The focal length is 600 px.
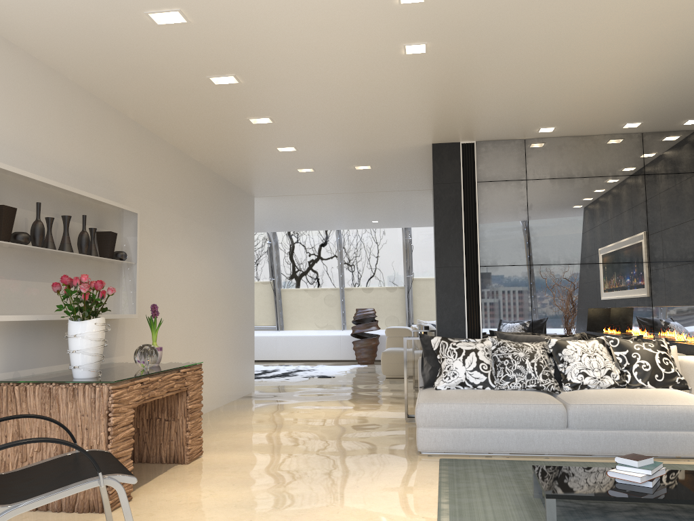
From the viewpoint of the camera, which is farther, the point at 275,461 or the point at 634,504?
the point at 275,461

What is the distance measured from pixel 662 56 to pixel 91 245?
4314 millimetres

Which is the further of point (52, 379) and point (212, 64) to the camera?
point (212, 64)

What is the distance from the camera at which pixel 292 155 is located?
6.75 meters

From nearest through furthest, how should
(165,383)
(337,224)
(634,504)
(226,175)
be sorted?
(634,504) < (165,383) < (226,175) < (337,224)

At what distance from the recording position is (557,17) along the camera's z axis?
3.64m

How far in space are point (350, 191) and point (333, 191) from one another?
0.81ft

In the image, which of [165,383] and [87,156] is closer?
[165,383]

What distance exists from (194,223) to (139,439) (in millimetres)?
2789

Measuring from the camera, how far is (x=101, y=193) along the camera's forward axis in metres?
4.89

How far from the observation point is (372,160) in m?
7.01

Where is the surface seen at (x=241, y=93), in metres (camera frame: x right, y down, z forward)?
(-0.85, -1.34, 4.82)

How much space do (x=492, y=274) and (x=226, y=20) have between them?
3.70 meters

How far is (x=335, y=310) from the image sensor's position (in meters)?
14.4

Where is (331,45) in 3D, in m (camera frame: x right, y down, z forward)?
(-0.10, -1.42, 3.99)

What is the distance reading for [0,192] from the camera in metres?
3.50

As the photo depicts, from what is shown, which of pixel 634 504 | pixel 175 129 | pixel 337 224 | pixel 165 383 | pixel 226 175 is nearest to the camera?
pixel 634 504

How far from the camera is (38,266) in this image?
12.5ft

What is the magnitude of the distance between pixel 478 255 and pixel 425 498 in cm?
305

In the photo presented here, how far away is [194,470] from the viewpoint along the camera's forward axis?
4.41 m

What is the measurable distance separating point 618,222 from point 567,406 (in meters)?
2.25

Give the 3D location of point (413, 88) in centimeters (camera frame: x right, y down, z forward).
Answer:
(53, -136, 477)

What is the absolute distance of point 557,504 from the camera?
11.4ft
